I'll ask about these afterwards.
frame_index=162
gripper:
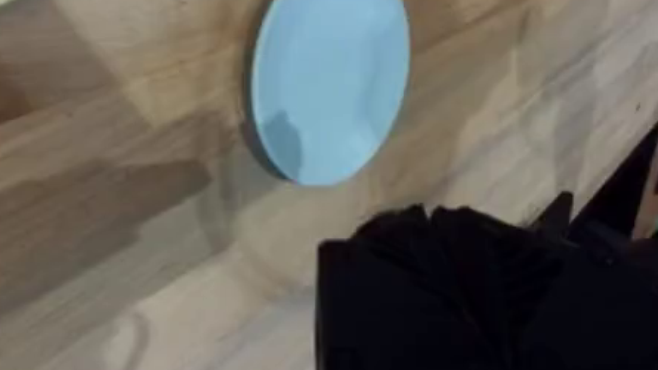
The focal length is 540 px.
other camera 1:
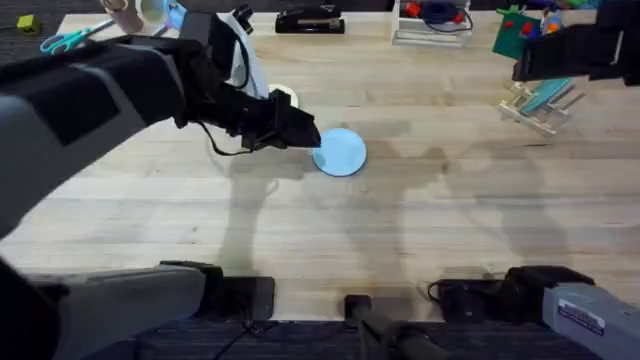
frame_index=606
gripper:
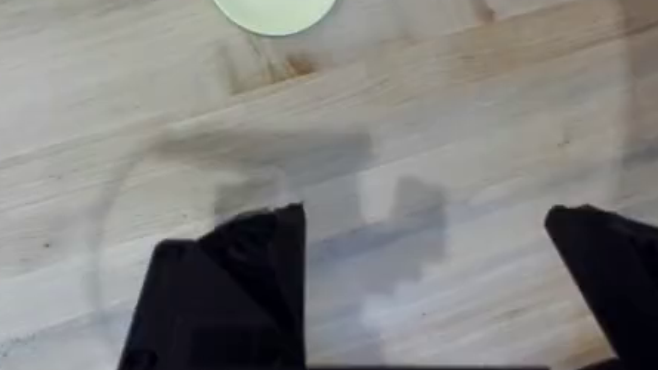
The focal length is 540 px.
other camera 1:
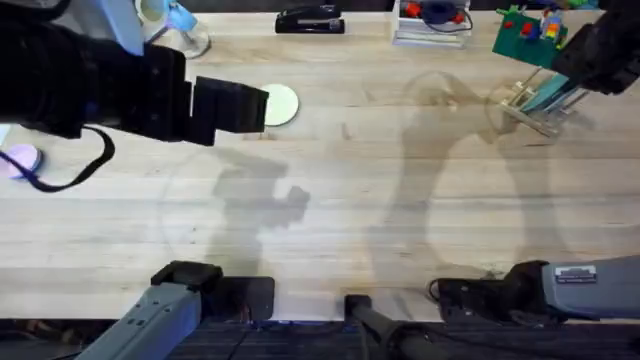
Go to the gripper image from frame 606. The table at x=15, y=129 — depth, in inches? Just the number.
16.5
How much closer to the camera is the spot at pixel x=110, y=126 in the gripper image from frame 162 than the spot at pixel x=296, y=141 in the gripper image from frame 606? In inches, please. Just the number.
10.2
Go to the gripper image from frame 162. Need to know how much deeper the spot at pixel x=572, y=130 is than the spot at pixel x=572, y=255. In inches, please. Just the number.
16.7
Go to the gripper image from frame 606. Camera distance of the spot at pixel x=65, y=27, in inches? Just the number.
16.7
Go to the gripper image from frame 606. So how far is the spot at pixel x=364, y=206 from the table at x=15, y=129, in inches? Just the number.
11.4
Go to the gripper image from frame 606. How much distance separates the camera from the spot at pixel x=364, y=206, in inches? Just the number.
18.2
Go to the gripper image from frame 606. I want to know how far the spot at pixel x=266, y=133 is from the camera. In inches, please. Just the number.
17.7
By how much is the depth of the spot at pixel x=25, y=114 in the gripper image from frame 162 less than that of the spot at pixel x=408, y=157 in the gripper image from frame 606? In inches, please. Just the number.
11.7
